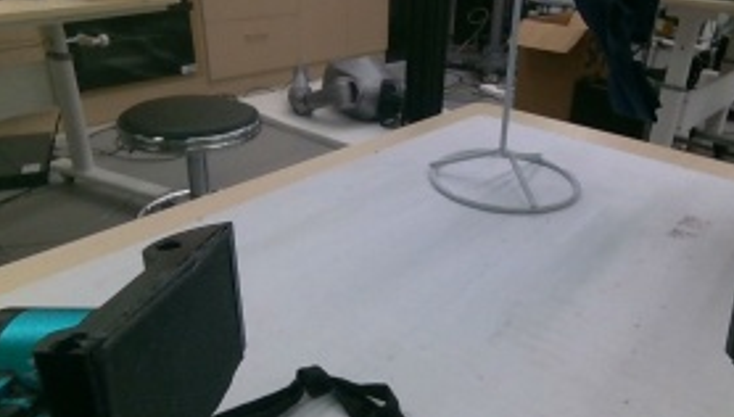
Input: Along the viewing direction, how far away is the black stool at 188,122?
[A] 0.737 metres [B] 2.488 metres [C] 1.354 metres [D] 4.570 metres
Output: C
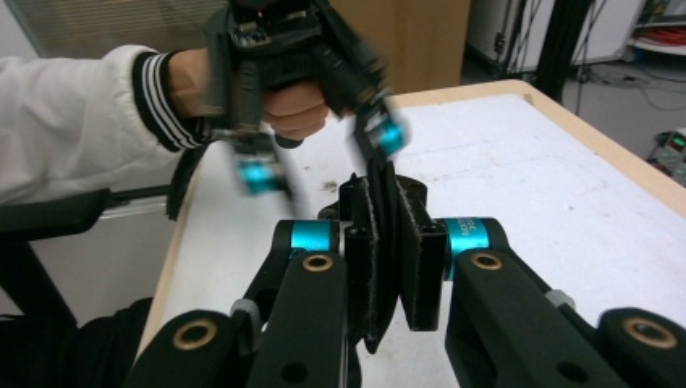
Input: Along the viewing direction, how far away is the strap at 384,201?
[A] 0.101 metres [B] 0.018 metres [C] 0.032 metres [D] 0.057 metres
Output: A
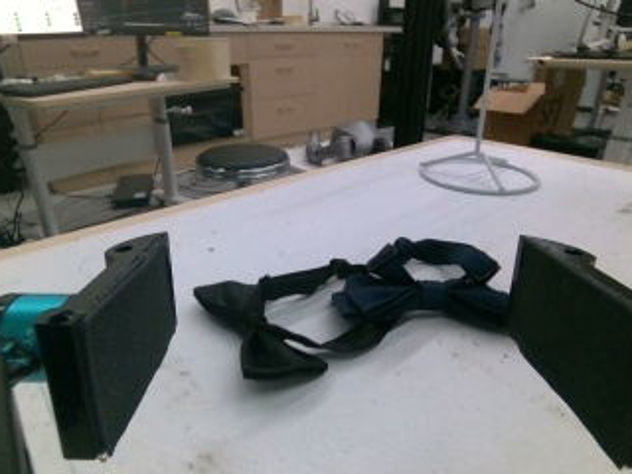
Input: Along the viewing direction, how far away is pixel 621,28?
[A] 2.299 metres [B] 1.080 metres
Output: A
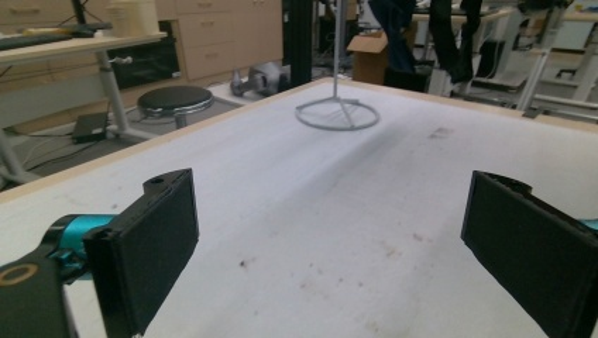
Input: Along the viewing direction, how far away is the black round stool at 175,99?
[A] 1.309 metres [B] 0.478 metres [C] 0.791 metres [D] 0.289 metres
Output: A
